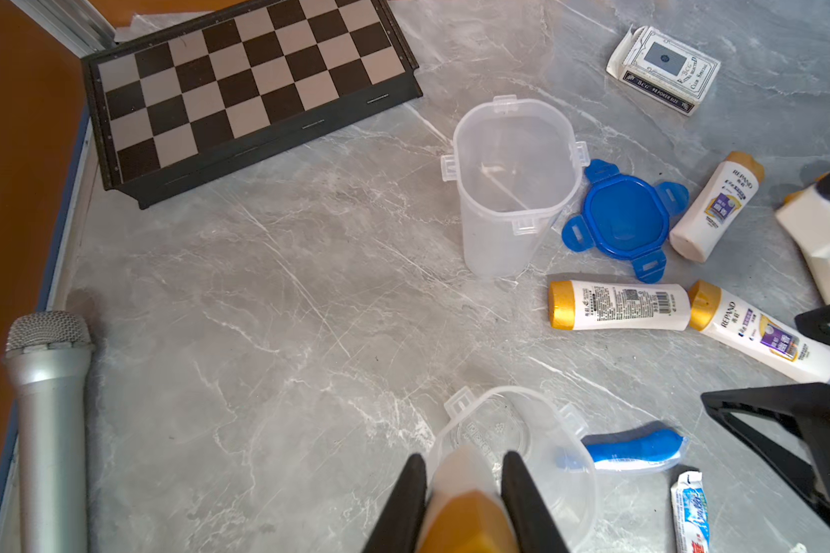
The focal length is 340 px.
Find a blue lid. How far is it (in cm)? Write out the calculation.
Position in the image: (620, 224)
Edges: (583, 204), (667, 235)
Span in the image = sqrt((667 - 583)**2 + (235 - 204)**2) = 90 px
Physical span ~ 8.7 cm
Distance from the camera = focal length * physical span / span in the image = 340 * 8.7 / 90 = 32.9 cm
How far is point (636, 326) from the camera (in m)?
0.30
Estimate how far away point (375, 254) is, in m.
0.33
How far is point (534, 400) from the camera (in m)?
0.29
